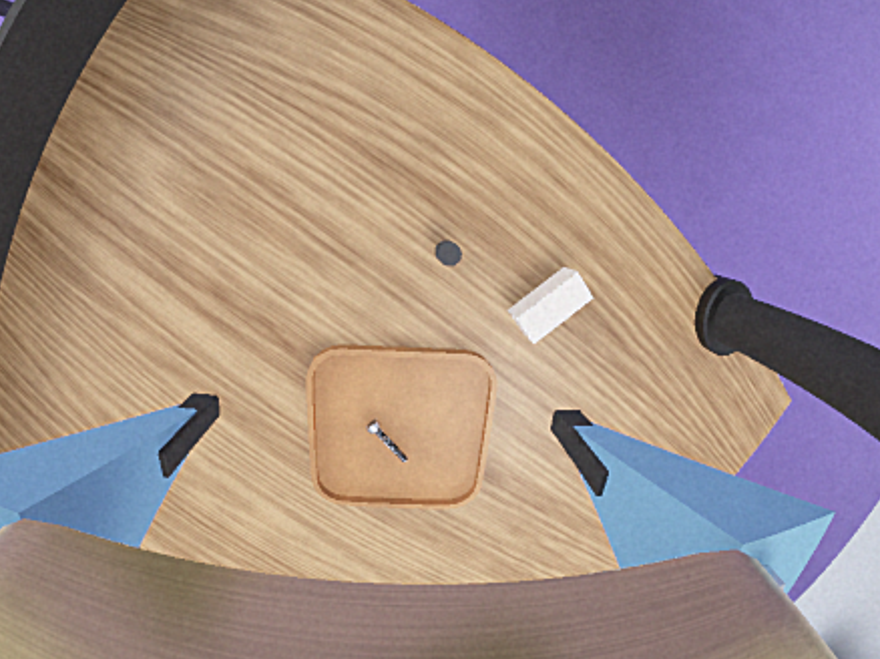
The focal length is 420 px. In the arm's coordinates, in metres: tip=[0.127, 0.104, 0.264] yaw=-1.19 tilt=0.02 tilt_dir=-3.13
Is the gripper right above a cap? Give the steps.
Cap: at (449, 254)
Where the gripper would land: (394, 273)
Error right in the image ~ 0.046 m
Error up in the image ~ 0.024 m
Image right, in the arm's axes = (cos(yaw), sin(yaw)) = (cos(-1.19), sin(-1.19)) = (0.372, -0.928)
Image up, in the arm's axes = (-sin(yaw), cos(yaw)) = (0.928, 0.372)
Move = error right * image right + error up * image up = 0.046 * (0.372, -0.928) + 0.024 * (0.928, 0.372) = (0.039, -0.034) m
New position = tip + move = (0.127, 0.104) + (0.039, -0.034) = (0.166, 0.070) m
Distance to move = sqrt(0.039**2 + (-0.034)**2) = 0.052 m
Lined up (within 0.02 m)? 0.052 >= 0.02, so no
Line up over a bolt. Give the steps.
Bolt: at (384, 438)
Where the gripper would land: (394, 273)
Error right in the image ~ -0.003 m
Error up in the image ~ -0.165 m
Image right, in the arm's axes = (cos(yaw), sin(yaw)) = (cos(-1.19), sin(-1.19)) = (0.372, -0.928)
Image up, in the arm's axes = (-sin(yaw), cos(yaw)) = (0.928, 0.372)
Move = error right * image right + error up * image up = -0.003 * (0.372, -0.928) + (-0.165) * (0.928, 0.372) = (-0.154, -0.059) m
New position = tip + move = (0.127, 0.104) + (-0.154, -0.059) = (-0.027, 0.045) m
Distance to move = sqrt((-0.154)**2 + (-0.059)**2) = 0.165 m
Lined up before the move (within 0.02 m)? 0.165 >= 0.02, so no
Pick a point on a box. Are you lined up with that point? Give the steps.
Box: at (551, 304)
Where the gripper would land: (394, 273)
Error right in the image ~ 0.141 m
Error up in the image ~ -0.013 m
Image right, in the arm's axes = (cos(yaw), sin(yaw)) = (cos(-1.19), sin(-1.19)) = (0.372, -0.928)
Image up, in the arm's axes = (-sin(yaw), cos(yaw)) = (0.928, 0.372)
Move = error right * image right + error up * image up = 0.141 * (0.372, -0.928) + (-0.013) * (0.928, 0.372) = (0.040, -0.136) m
New position = tip + move = (0.127, 0.104) + (0.040, -0.136) = (0.167, -0.032) m
Distance to move = sqrt(0.040**2 + (-0.136)**2) = 0.142 m
Lined up (within 0.02 m)? 0.142 >= 0.02, so no
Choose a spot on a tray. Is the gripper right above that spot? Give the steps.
Tray: at (412, 412)
Where the gripper would land: (394, 273)
Error right in the image ~ 0.024 m
Error up in the image ~ -0.139 m
Image right, in the arm's axes = (cos(yaw), sin(yaw)) = (cos(-1.19), sin(-1.19)) = (0.372, -0.928)
Image up, in the arm's axes = (-sin(yaw), cos(yaw)) = (0.928, 0.372)
Move = error right * image right + error up * image up = 0.024 * (0.372, -0.928) + (-0.139) * (0.928, 0.372) = (-0.120, -0.074) m
New position = tip + move = (0.127, 0.104) + (-0.120, -0.074) = (0.007, 0.030) m
Distance to move = sqrt((-0.120)**2 + (-0.074)**2) = 0.141 m
Lined up (within 0.02 m)? 0.141 >= 0.02, so no
